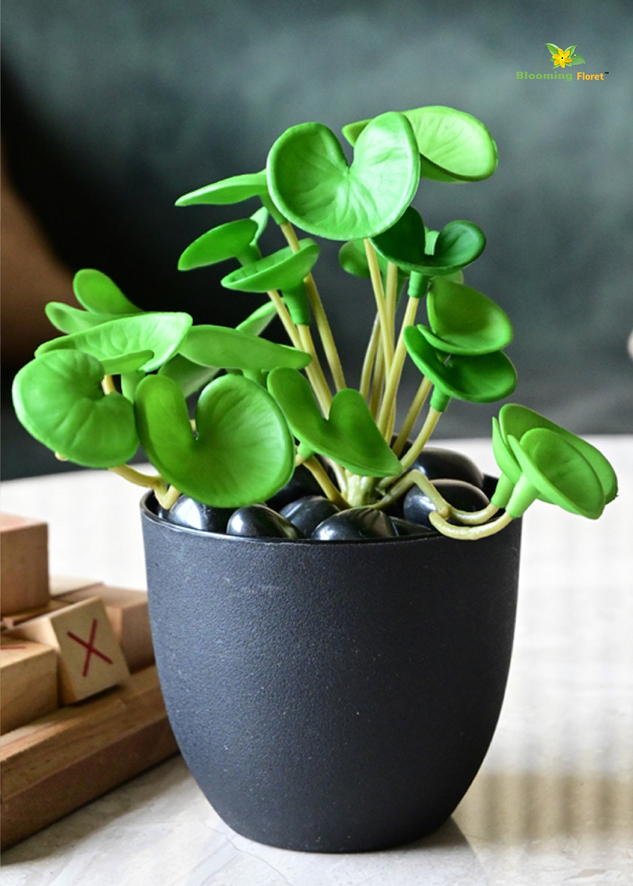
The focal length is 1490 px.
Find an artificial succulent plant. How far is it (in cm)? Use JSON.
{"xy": [301, 376], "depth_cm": 42.5}
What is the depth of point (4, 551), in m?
0.512
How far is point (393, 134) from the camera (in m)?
0.397
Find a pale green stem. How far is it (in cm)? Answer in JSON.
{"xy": [318, 315], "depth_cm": 47.6}
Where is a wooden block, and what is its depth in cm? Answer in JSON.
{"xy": [80, 647], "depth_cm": 50.0}
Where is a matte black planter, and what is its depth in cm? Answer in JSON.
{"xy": [331, 677], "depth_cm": 41.4}
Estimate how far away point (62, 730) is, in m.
0.477
